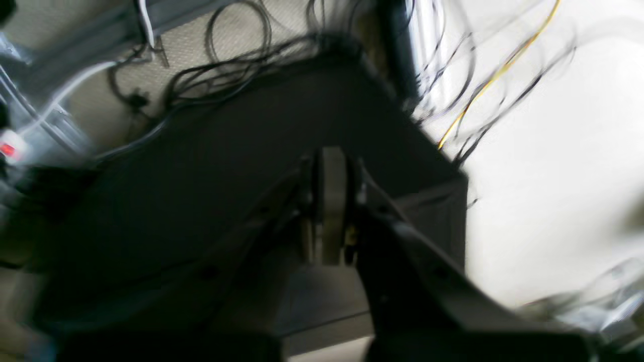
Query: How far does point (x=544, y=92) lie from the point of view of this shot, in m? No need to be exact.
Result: 0.26 m
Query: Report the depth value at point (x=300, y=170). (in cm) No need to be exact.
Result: 10 cm
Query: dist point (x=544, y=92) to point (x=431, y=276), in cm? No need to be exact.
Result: 29 cm
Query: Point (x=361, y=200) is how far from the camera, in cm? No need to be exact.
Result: 9 cm
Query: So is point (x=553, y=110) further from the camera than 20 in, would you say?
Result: no
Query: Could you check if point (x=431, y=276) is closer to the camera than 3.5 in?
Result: yes
